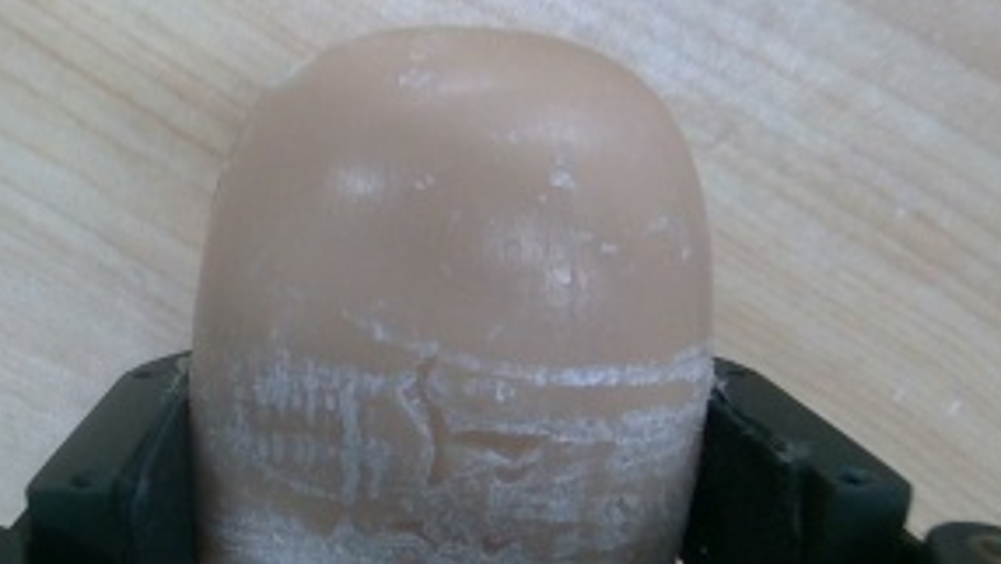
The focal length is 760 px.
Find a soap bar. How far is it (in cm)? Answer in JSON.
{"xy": [449, 352], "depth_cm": 7.0}
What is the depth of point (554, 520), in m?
0.074
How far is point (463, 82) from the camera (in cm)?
6.9
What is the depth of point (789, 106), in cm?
12.2
